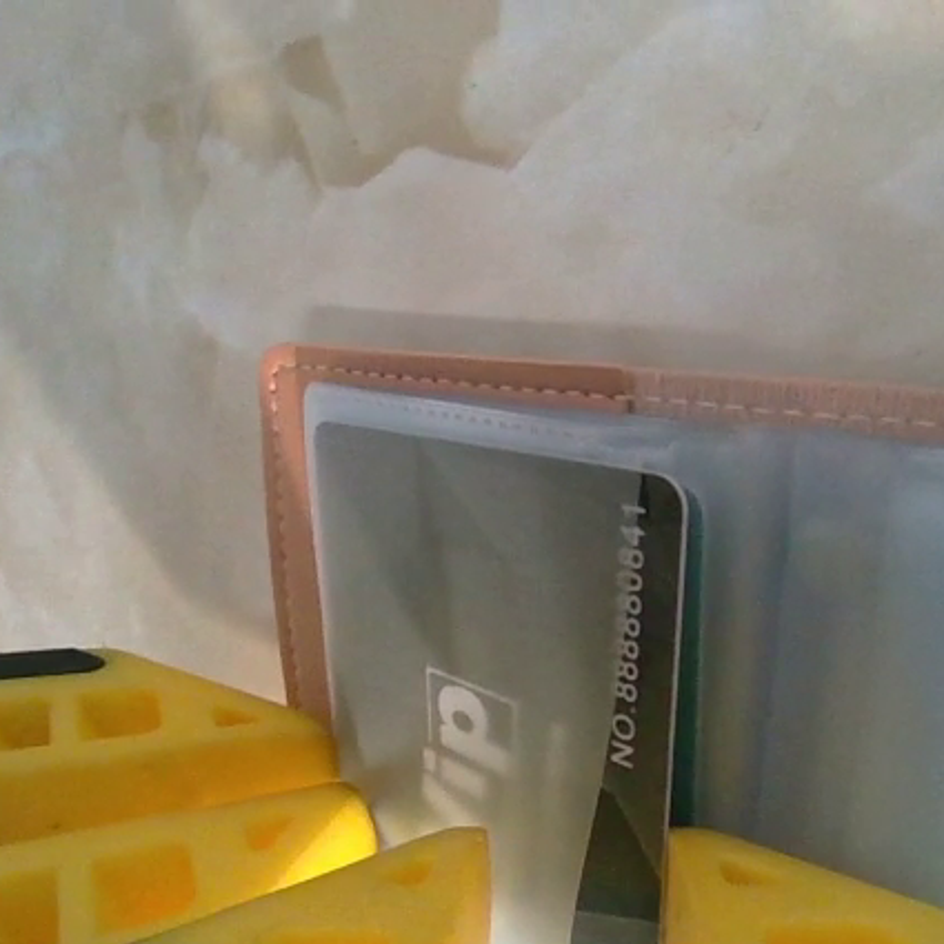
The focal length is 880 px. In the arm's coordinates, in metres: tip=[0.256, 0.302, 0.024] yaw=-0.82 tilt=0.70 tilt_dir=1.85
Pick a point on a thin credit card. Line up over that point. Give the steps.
Thin credit card: at (505, 598)
Spot straight below the gripper: (597, 858)
Gap right in the picture ≈ -0.012 m
Gap up in the picture ≈ 0.029 m
Picture right, in the arm's axes = (cos(yaw), sin(yaw)) = (cos(-0.82), sin(-0.82)) = (0.682, -0.731)
Picture up, in the arm's axes = (-sin(yaw), cos(yaw)) = (0.731, 0.682)
Move = gap right × picture right + gap up × picture up = -0.012 × (0.682, -0.731) + 0.029 × (0.731, 0.682) = (0.013, 0.029) m
Target = tip + move = (0.256, 0.302) + (0.013, 0.029) = (0.269, 0.331) m
Length of the move = √(0.013² + 0.029²) = 0.032 m
Lined up to begin with (within 0.02 m)? 0.032 ≥ 0.02, so no
